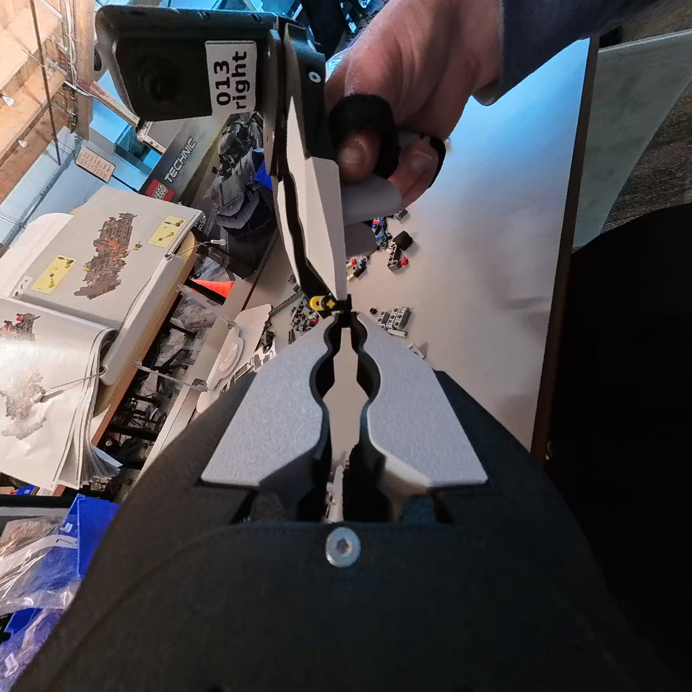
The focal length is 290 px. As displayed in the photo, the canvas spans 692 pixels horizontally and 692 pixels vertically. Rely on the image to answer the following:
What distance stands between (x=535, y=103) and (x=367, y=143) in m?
0.276

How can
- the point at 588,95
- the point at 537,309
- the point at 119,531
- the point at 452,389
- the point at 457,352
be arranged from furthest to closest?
the point at 588,95
the point at 457,352
the point at 537,309
the point at 452,389
the point at 119,531

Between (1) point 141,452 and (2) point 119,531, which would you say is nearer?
(2) point 119,531

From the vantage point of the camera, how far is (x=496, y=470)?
0.215 ft

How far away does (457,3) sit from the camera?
158 mm

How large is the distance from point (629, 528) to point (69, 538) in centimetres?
63.8

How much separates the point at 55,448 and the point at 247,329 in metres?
0.317

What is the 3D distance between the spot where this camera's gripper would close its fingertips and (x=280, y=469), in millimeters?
98

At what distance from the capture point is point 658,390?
175mm

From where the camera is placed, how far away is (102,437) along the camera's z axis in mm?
1548

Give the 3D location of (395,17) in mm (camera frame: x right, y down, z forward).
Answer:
(26, -173, 153)

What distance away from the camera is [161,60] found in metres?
0.151

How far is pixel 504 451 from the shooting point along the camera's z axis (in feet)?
0.228

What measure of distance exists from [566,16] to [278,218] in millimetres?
206

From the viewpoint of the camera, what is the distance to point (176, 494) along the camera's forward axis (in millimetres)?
61

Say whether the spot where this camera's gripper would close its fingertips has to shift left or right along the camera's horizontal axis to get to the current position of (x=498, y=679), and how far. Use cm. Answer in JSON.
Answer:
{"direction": "right", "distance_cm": 1.9}

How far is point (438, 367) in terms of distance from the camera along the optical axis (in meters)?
0.242

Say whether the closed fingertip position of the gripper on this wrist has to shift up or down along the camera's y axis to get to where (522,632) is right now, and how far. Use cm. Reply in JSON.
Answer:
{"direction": "down", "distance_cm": 5.5}

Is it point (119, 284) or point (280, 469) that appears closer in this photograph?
point (280, 469)

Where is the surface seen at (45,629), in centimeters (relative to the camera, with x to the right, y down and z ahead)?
(-45.4, 42.8, 43.9)

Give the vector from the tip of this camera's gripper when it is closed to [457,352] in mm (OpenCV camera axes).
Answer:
(90, 21, 83)

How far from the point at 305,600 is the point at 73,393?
1.615 feet

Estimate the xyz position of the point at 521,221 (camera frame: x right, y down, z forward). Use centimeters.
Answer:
(14.8, -10.5, 24.6)

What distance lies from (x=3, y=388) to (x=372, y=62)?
1.857 ft

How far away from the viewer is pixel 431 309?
27.3 cm

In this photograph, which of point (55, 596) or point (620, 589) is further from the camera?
point (55, 596)

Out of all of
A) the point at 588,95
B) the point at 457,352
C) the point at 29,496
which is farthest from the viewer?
the point at 29,496
